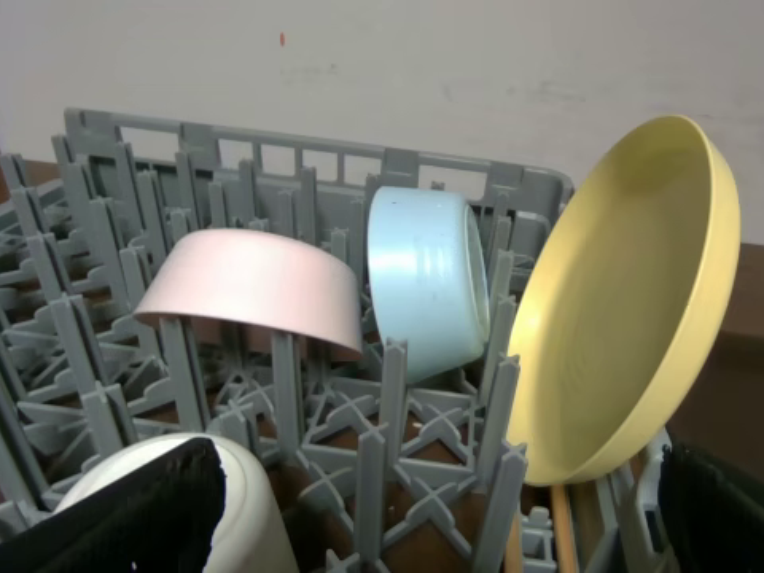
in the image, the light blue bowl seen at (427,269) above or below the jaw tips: above
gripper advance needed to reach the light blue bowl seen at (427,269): 16.9 cm
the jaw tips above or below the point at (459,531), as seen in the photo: above
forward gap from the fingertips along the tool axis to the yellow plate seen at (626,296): 17.0 cm
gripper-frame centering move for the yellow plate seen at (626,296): right: 9.9 cm, down: 5.1 cm
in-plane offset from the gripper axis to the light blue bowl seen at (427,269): left: 0.5 cm, down: 3.5 cm
